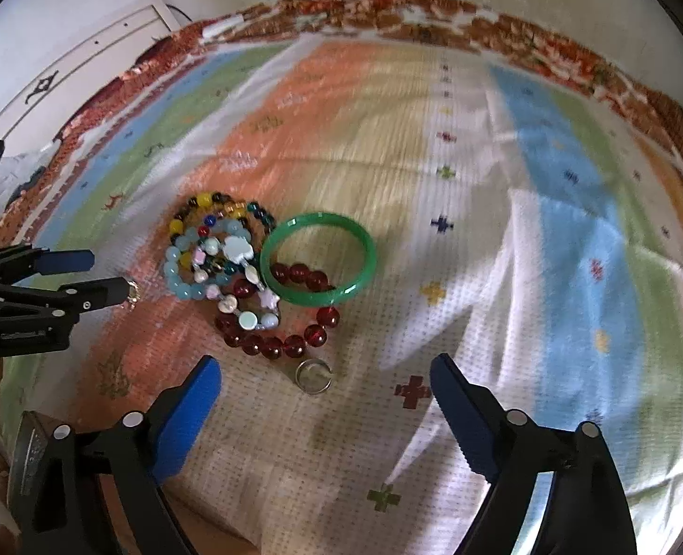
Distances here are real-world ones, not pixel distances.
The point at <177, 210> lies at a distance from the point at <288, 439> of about 21 centimetres.
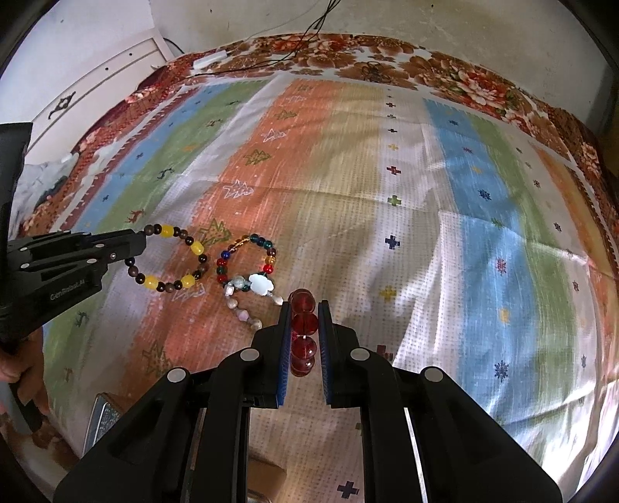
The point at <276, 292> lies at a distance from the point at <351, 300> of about 7 centimetres.
